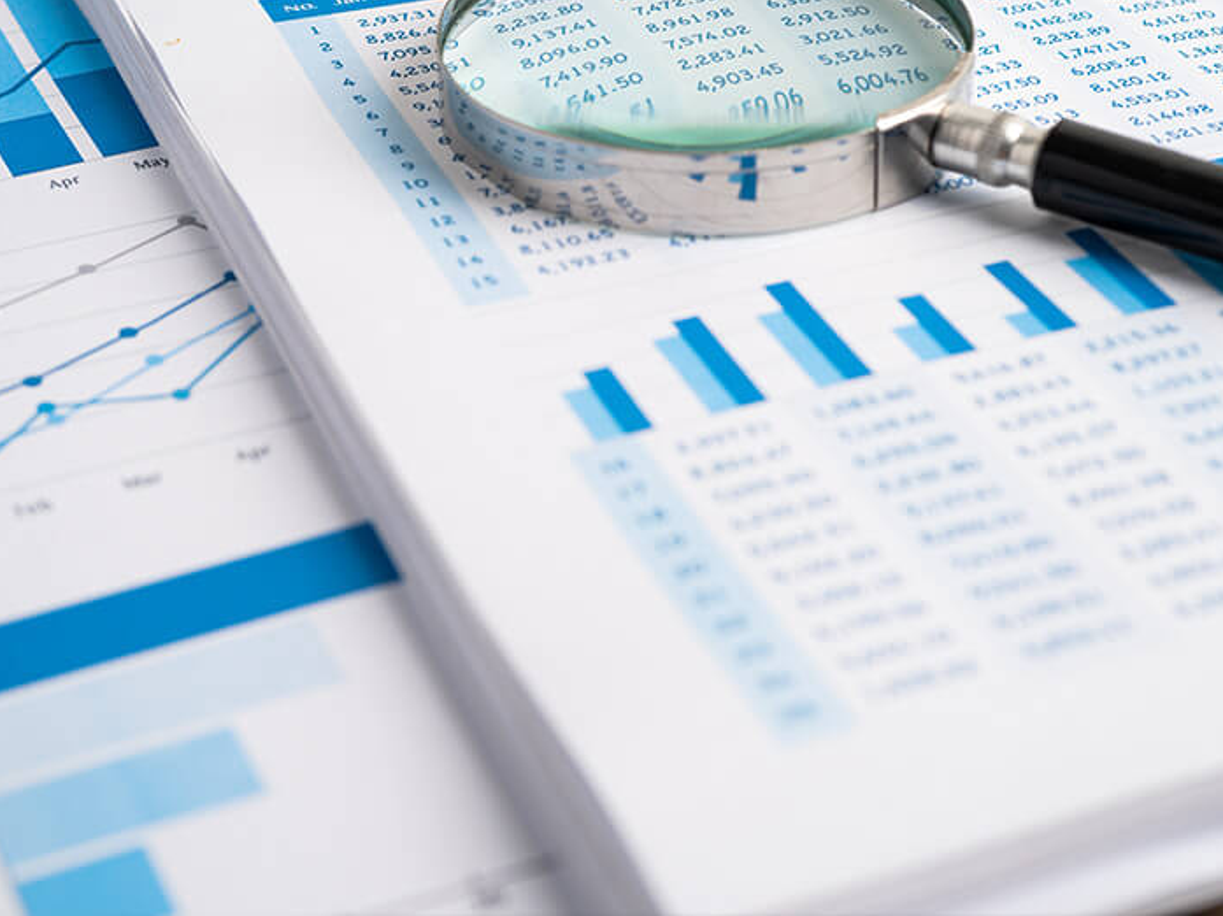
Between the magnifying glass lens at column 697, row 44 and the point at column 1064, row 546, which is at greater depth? The magnifying glass lens at column 697, row 44.
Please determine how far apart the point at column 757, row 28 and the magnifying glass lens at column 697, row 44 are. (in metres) 0.010 m.
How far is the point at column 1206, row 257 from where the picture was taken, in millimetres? 347 mm.
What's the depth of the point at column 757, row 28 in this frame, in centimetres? 37.7 cm.
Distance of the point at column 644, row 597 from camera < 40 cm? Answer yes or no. Yes.
